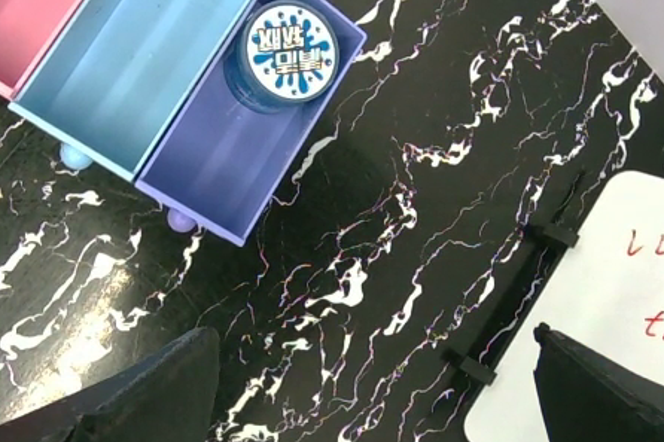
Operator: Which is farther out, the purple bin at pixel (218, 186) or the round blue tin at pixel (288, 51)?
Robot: the purple bin
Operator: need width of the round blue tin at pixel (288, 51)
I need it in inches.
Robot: approximately 2.7in
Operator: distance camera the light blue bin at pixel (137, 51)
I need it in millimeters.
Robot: approximately 403mm
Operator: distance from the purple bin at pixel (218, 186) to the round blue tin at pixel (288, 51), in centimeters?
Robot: approximately 11.5cm
